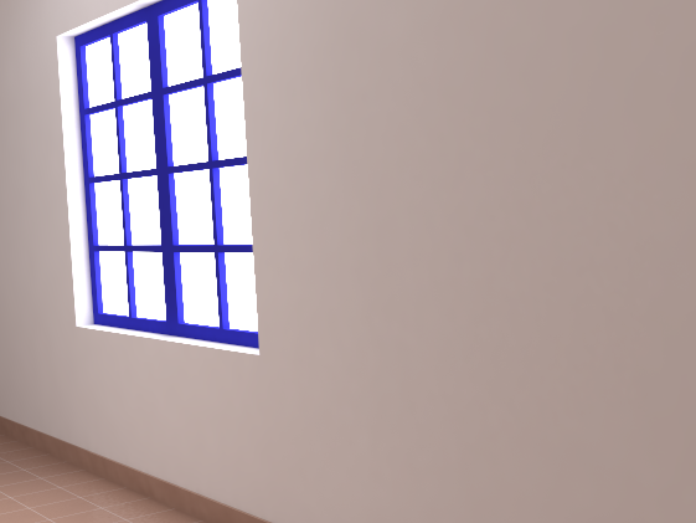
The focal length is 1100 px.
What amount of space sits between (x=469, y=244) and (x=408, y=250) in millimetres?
262

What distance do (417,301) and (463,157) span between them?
1.54 ft

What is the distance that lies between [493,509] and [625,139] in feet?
3.61

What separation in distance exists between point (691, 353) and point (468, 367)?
735 mm

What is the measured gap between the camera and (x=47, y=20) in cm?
536

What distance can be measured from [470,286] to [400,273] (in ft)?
1.00

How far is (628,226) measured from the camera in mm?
2620

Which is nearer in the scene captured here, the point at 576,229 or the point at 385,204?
the point at 576,229

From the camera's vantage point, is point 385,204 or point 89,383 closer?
point 385,204

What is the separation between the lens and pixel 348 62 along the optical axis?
343 cm

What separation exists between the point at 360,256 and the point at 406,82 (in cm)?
58

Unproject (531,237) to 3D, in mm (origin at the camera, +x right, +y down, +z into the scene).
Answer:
(470, -61, 2869)

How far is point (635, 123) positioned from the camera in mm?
2578

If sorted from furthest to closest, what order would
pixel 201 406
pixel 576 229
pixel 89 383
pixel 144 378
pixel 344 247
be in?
1. pixel 89 383
2. pixel 144 378
3. pixel 201 406
4. pixel 344 247
5. pixel 576 229

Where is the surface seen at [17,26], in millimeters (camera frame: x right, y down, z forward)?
(-1751, -1245, 5703)

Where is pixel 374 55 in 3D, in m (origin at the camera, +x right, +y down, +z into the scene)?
(0.08, -0.62, 3.32)

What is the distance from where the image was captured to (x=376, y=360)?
344 cm

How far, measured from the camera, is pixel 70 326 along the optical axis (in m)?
5.44

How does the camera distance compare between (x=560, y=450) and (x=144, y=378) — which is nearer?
(x=560, y=450)

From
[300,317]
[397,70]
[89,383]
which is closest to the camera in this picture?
[397,70]

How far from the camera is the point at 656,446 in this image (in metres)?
2.61

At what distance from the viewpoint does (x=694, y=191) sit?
8.10ft

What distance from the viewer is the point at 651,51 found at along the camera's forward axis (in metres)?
2.52
